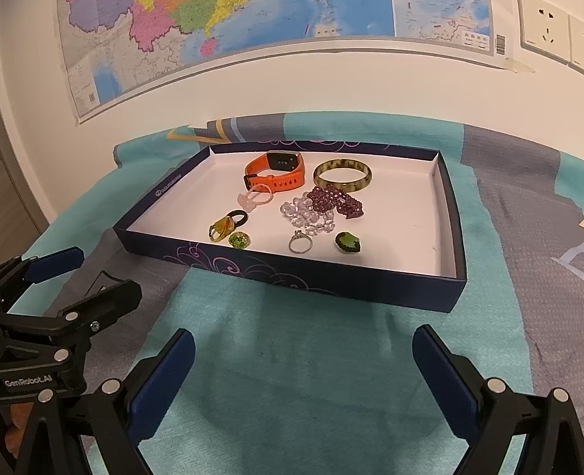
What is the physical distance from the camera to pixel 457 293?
12.9 cm

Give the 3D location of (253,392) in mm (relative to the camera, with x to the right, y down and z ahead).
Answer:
(-22, 83, 126)

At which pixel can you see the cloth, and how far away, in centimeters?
[301, 391], 12.4 centimeters

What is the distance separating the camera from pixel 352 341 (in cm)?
14.2

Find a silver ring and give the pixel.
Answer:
(300,244)

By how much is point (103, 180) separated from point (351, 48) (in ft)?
1.714

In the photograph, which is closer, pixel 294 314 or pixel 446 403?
pixel 446 403

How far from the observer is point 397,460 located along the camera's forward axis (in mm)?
85

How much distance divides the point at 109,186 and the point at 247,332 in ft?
1.443

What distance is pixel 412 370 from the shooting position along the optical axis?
4.77 inches

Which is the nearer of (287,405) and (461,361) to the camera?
(461,361)

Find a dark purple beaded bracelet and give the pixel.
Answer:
(338,201)

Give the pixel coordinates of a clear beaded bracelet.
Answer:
(307,216)

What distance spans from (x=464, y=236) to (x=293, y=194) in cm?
16.7

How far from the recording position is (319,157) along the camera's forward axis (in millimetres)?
306

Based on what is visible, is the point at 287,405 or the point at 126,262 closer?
the point at 287,405

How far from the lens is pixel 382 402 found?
111mm

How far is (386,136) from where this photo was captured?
1.078 feet

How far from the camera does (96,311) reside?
104mm

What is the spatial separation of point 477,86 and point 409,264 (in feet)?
0.930

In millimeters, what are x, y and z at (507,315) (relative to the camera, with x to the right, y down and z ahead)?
(142, 49, 129)

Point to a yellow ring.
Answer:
(224,226)

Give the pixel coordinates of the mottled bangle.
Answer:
(342, 175)
